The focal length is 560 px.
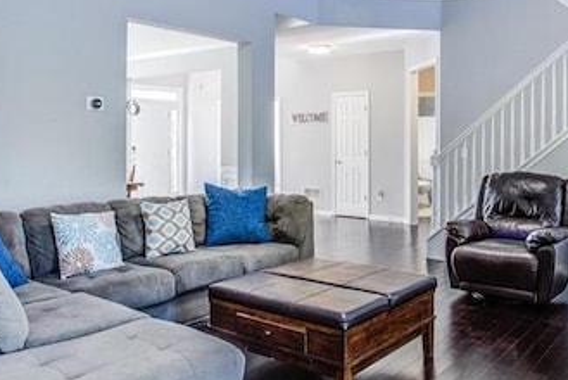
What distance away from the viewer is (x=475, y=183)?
5909 mm

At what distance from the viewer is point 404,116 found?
28.3ft

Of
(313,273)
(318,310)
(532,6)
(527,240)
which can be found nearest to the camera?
(318,310)

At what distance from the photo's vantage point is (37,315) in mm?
2751

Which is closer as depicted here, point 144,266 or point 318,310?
point 318,310

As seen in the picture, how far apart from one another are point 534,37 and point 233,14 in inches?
132

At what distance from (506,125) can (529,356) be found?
3264 mm

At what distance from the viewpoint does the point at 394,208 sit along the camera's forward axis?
8.93 meters

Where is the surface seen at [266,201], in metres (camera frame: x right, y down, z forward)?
(-0.14, 0.09, 4.93)

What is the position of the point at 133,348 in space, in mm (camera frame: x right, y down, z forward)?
(-577, 613, 2251)

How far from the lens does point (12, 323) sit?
2262mm

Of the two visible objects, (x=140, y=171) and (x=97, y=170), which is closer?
(x=97, y=170)

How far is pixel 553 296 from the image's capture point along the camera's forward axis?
164 inches

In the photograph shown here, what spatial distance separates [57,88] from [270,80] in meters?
2.44

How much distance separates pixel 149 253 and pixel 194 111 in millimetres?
6203

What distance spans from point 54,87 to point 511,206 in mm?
3990

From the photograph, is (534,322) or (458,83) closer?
(534,322)

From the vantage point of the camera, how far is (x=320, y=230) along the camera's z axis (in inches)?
328

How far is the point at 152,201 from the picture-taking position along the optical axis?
4.44 metres

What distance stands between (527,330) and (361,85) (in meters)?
6.09

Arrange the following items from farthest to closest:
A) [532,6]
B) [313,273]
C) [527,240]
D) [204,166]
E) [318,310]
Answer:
[204,166], [532,6], [527,240], [313,273], [318,310]

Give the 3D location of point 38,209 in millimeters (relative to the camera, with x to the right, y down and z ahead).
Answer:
(-1628, 128, 3903)

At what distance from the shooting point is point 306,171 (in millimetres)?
10161
